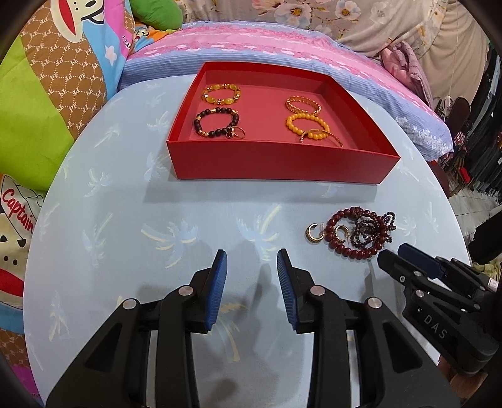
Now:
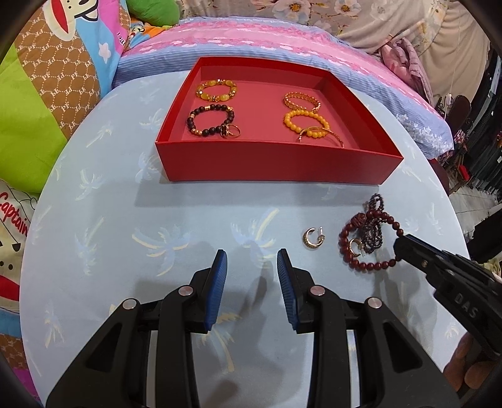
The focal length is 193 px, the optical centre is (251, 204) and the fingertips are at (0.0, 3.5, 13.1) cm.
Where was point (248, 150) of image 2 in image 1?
[253, 150]
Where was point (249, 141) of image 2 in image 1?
[253, 141]
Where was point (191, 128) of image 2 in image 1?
[198, 129]
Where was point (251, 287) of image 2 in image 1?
[254, 281]
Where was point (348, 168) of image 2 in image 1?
[347, 168]
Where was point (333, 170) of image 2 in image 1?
[333, 169]
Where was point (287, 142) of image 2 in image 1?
[290, 143]
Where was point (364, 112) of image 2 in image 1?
[363, 115]
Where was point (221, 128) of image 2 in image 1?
[227, 130]
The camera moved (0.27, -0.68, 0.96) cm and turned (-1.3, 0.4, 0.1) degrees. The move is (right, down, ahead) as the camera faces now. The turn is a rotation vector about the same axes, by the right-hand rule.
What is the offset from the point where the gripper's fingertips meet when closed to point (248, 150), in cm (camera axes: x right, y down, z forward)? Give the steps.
In image 1: (253, 150)
Lens distortion: small
Without the rotation = (253, 150) rotated by (1.3, -0.4, -0.1) degrees = (252, 145)
Disparity in y = 145 - 150 = -5 px, too small to triangulate
Estimated depth ≈ 14.4 cm
Right of the camera = (x - centre x) · depth / focal length = (248 - 251) · 14.4 / 193 = -0.2 cm
Down from the camera = (y - centre y) · depth / focal length = (150 - 204) · 14.4 / 193 = -4.0 cm
Offset = (right, down, depth) - fingertips = (-0.2, -4.0, 14.4) - (0.0, 3.5, 13.1) = (-0.2, -7.5, 1.3) cm
Between the fingers? no
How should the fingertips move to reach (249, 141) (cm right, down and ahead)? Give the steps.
In image 1: (253, 141)
Lens distortion: small
Without the rotation = (253, 141) rotated by (1.3, -0.4, -0.1) degrees = (252, 136)
Disparity in y = 136 - 141 = -5 px, too small to triangulate
Estimated depth ≈ 13.6 cm
Right of the camera = (x - centre x) · depth / focal length = (249 - 251) · 13.6 / 193 = -0.1 cm
Down from the camera = (y - centre y) · depth / focal length = (141 - 204) · 13.6 / 193 = -4.4 cm
Offset = (right, down, depth) - fingertips = (-0.1, -4.4, 13.6) - (0.0, 3.5, 13.1) = (-0.1, -7.9, 0.5) cm
Between the fingers? no
